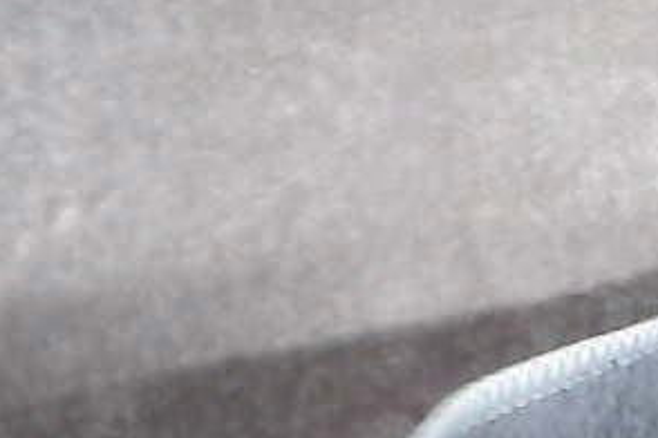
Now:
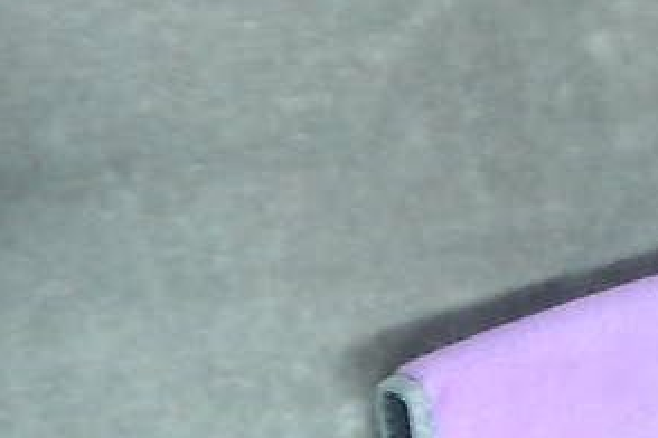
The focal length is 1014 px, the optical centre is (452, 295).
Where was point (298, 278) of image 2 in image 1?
out of view
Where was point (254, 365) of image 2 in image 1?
out of view
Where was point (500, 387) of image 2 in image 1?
out of view
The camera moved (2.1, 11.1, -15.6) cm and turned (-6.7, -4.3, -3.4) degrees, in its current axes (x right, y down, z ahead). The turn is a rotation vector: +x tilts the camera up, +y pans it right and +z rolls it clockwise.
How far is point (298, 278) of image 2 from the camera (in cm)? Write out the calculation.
Match in image 1: out of view, so can't triangulate
Depth by eye ≈ 27.8 cm
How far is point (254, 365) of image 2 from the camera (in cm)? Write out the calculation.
Match in image 1: out of view, so can't triangulate
Depth by eye ≈ 27.0 cm
